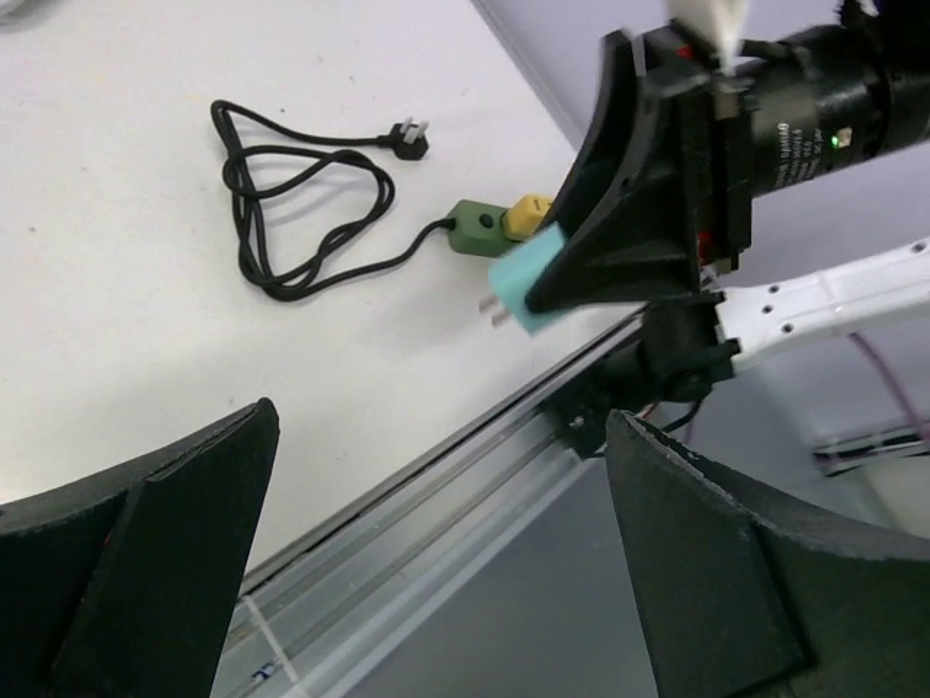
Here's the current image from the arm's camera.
Looking down from my wrist, is the yellow plug seen at (520, 221) off to my left?
Answer:
no
Along the tool's pointing axis, how far past the tip is the yellow plug seen at (520, 221) (millimetres)?
Answer:
371
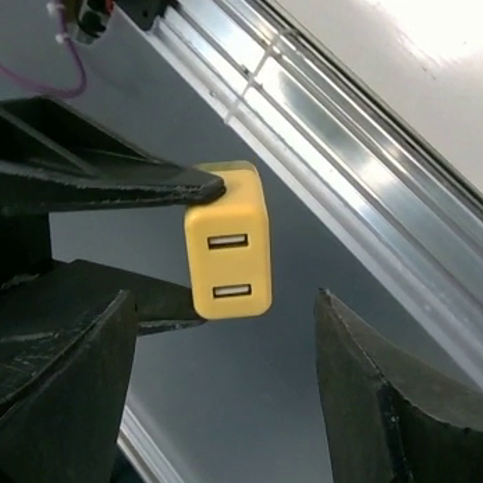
Along the tool's pointing axis, how far past the tip is the yellow plug seen at (226, 231) (millimetres)?
Answer:
26
